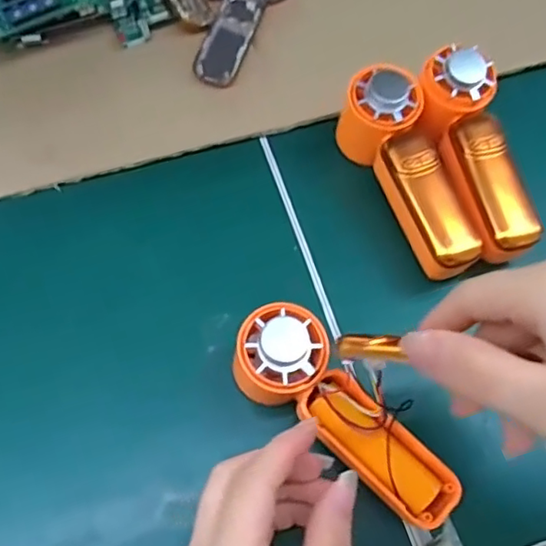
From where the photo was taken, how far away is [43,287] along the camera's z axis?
33.2cm

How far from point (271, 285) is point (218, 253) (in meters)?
0.038

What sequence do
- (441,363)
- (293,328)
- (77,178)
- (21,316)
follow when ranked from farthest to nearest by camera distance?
(77,178) → (21,316) → (293,328) → (441,363)

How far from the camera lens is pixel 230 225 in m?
0.357

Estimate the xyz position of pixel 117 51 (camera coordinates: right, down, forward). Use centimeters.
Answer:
(-10.5, -14.9, 39.5)

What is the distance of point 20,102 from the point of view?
37.3 cm

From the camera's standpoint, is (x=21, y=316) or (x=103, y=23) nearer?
(x=21, y=316)

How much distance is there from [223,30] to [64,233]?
0.583ft

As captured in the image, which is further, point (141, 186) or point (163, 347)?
point (141, 186)

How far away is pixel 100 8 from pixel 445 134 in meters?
0.242

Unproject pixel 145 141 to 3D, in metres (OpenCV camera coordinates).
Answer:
(-0.081, -0.083, 0.371)

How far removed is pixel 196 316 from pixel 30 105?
0.178 meters

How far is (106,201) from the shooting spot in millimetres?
355

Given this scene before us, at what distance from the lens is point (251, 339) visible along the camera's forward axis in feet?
0.908

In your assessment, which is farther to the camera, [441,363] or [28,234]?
[28,234]

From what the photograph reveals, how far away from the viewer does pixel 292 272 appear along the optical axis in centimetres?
34.4

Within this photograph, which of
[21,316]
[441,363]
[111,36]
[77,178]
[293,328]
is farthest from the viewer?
[111,36]

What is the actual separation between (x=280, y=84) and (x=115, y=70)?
0.362 feet

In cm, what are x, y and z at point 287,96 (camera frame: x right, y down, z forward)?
(1.0, -11.7, 39.3)

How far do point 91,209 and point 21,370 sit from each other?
0.104 m

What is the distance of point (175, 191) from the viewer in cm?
36.3

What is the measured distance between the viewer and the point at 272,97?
1.283 ft

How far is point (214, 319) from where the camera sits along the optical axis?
1.084 ft
